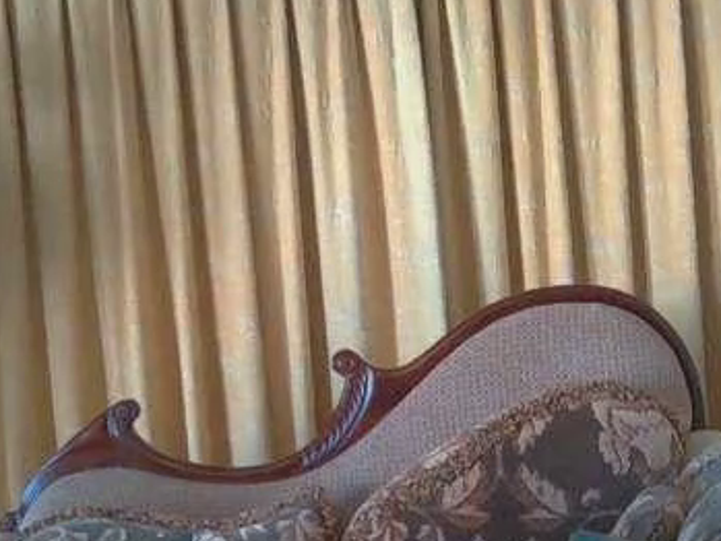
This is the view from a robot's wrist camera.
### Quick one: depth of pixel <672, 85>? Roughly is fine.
It's 246cm away.

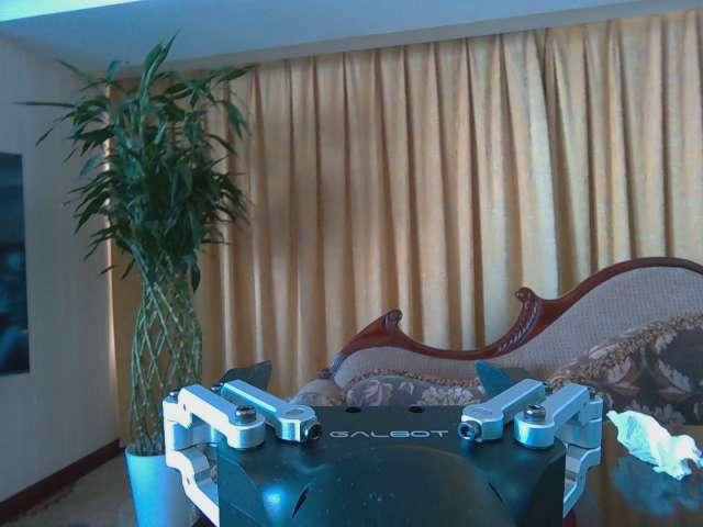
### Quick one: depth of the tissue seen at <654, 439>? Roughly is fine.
It's 53cm away.

